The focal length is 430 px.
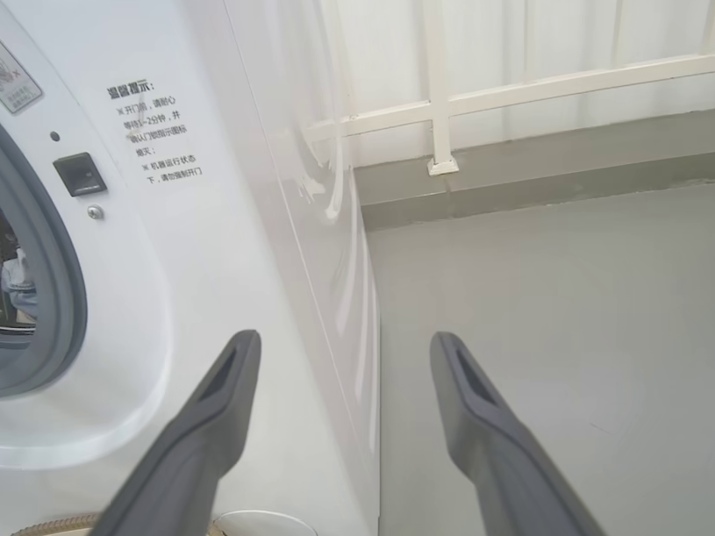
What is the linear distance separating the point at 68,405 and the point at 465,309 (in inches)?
24.19

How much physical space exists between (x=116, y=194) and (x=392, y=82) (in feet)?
3.055

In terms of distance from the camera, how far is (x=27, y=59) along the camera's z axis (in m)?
0.201

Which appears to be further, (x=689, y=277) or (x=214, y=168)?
(x=689, y=277)

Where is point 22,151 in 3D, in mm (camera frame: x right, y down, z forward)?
(-182, -64, 228)

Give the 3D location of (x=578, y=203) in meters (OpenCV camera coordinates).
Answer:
(0.494, -0.142, 1.011)

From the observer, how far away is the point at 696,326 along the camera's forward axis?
64.0 centimetres

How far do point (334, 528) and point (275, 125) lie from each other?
36.1 cm

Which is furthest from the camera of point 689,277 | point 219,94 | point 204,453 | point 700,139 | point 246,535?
point 700,139

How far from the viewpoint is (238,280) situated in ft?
0.793

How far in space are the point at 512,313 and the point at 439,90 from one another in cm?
56.9

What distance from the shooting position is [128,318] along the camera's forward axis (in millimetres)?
284

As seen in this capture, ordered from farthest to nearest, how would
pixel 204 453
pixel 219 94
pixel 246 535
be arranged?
pixel 246 535
pixel 219 94
pixel 204 453

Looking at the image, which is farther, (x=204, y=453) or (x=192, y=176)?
(x=192, y=176)

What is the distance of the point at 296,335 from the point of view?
265mm

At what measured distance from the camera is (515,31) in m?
1.005

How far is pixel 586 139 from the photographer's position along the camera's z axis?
112.3cm

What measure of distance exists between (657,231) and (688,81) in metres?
0.503

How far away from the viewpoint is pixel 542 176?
1005 mm

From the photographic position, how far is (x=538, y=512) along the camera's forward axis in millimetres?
60

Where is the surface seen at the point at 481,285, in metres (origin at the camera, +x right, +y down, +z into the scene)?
(0.230, 0.033, 0.825)

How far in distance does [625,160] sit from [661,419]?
66.2cm
